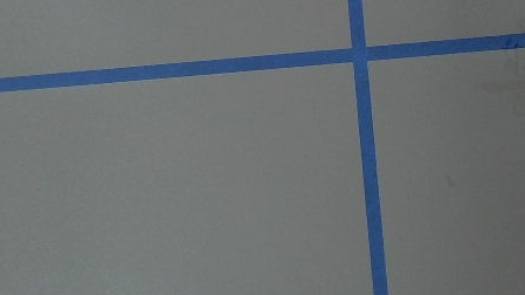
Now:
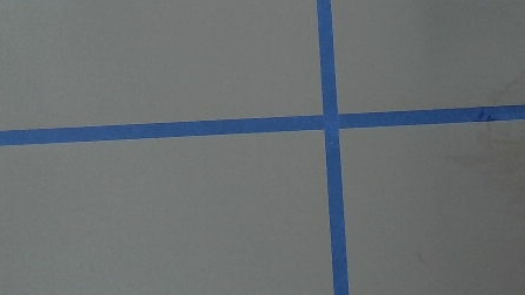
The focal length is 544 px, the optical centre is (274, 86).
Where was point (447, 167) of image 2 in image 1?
[475, 95]
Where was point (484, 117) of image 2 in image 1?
[512, 45]
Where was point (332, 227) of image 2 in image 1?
[363, 156]
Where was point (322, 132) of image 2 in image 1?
[350, 65]
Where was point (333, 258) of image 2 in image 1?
[365, 184]
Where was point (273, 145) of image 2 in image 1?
[303, 79]
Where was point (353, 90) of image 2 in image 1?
[381, 23]
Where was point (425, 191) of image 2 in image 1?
[453, 118]
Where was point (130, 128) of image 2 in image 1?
[166, 67]
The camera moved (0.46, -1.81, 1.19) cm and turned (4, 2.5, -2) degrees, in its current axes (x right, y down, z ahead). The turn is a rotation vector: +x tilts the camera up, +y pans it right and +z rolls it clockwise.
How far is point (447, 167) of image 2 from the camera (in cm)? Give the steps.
Same point in image 1: (475, 95)
Lens distortion: small
Without the rotation = (475, 95) rotated by (-4, -2.5, 2) degrees = (448, 139)
Disparity in y = 139 - 167 = -28 px
Pixels from centre = 139 - 86 = 53 px
Depth = (focal length × move down - pixels from centre × move ahead) / disparity = (544 × (-1.81) - 53 × 1.19) / (-28) = (-984.64 - 63.07) / (-28) = -1047.71 / (-28) = 37.4 cm
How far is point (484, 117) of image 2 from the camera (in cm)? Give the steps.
Same point in image 1: (512, 45)
Lens distortion: small
Without the rotation = (512, 45) rotated by (-4, -2.5, 2) degrees = (484, 91)
Disparity in y = 91 - 117 = -26 px
Pixels from centre = 91 - 86 = 5 px
Depth = (focal length × move down - pixels from centre × move ahead) / disparity = (544 × (-1.81) - 5 × 1.19) / (-26) = (-984.64 - 5.95) / (-26) = -990.59 / (-26) = 38.1 cm
